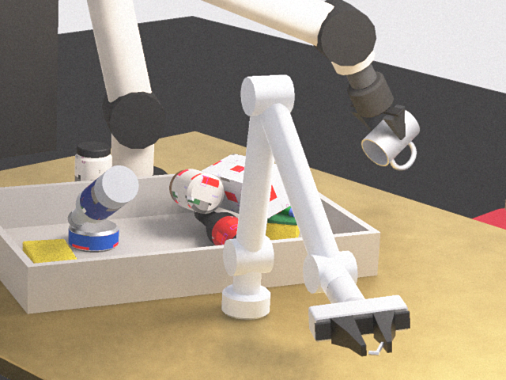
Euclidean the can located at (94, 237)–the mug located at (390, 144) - 0.69 meters.
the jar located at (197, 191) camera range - 2.73 meters.
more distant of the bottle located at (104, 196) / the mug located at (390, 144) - The mug.
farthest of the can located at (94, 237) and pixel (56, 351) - The can located at (94, 237).
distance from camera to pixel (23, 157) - 6.20 meters.
